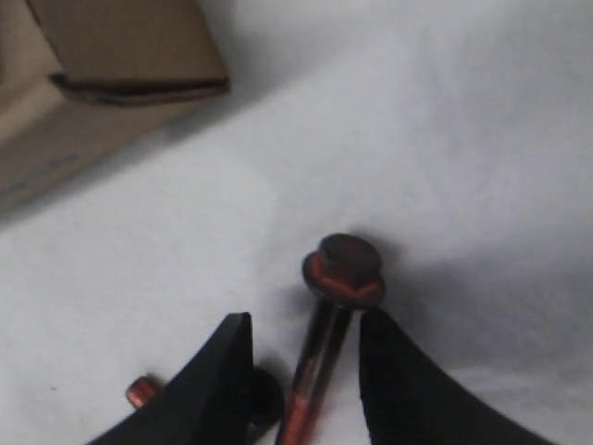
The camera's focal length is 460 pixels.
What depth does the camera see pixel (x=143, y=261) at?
13.9 centimeters

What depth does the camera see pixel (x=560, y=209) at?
9.3 centimeters

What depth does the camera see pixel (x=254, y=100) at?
10.9 centimeters

